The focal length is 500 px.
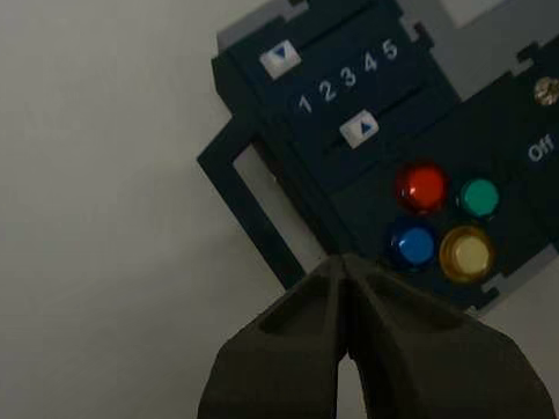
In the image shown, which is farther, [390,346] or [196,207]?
[196,207]

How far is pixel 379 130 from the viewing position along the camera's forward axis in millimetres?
280

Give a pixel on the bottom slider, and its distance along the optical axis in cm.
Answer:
(358, 127), 26.7 cm

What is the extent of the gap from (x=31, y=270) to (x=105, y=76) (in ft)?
0.462

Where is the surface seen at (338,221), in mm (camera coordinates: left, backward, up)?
(-33, -281, -7)

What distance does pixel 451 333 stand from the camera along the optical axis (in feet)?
0.281

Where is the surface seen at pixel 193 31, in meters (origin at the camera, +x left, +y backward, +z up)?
(0.060, -0.355, 0.127)

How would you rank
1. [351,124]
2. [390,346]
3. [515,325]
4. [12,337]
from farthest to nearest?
[515,325], [12,337], [351,124], [390,346]

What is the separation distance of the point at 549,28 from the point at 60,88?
32.1cm

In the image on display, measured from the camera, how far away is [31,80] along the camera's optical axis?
1.140ft

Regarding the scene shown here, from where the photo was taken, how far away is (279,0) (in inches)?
10.93

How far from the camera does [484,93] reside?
28.9cm

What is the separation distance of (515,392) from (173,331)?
1.023ft

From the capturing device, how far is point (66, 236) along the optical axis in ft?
1.151

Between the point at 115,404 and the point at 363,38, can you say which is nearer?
the point at 363,38

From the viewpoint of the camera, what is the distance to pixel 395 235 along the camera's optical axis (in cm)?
28.1

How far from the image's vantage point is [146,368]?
0.356m

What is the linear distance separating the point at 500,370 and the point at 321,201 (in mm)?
209
